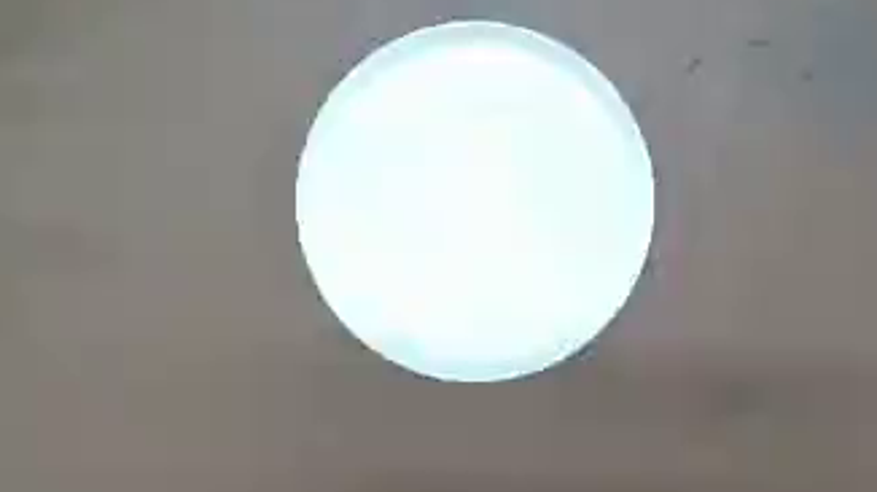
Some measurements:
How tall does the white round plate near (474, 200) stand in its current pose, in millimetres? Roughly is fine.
19 mm
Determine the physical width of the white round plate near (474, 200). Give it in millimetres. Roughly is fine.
184 mm
